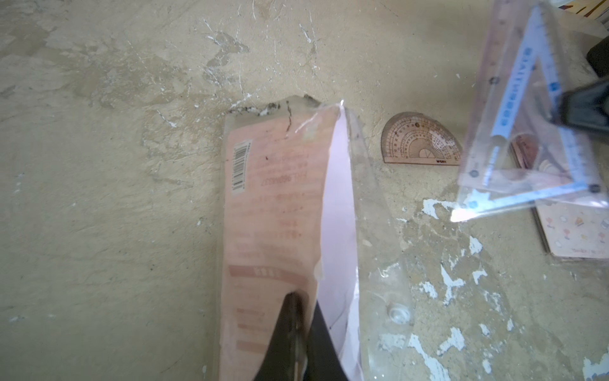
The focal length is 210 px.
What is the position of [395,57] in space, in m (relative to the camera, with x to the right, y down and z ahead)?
(0.108, -0.141, 0.248)

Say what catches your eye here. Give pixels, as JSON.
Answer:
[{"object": "pouch", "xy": [273, 198]}, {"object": "rulers", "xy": [527, 124]}]

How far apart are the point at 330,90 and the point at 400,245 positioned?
145 millimetres

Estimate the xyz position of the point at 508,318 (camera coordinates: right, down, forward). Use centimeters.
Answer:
(16.5, 9.8, 17.0)

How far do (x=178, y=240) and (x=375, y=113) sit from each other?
195 mm

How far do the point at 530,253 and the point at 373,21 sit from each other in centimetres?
28.5

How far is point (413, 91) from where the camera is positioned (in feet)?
0.77

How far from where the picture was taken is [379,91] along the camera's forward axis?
0.22 m

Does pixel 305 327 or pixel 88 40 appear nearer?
pixel 305 327

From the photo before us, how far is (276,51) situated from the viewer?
20.7 cm

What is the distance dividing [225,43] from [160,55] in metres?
0.06

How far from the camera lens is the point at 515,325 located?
16.9 cm

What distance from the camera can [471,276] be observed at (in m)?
0.17

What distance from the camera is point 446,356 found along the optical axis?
14.9 cm

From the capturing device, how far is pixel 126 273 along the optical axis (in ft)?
0.40

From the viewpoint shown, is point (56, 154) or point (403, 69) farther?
point (403, 69)

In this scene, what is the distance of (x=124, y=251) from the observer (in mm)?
124

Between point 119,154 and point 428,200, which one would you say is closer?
point 119,154
